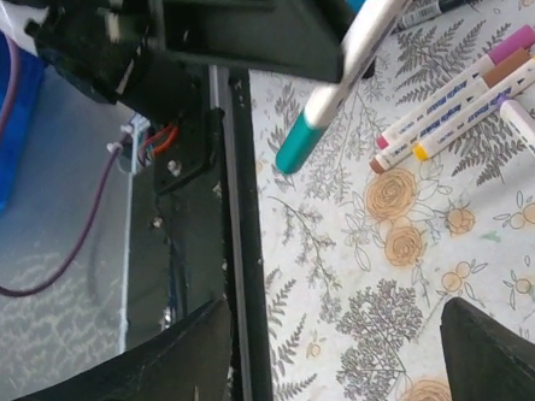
Only counting the approach direction, the marker at (354, 47) is forward of the fingertip plane by 3.3 inches.
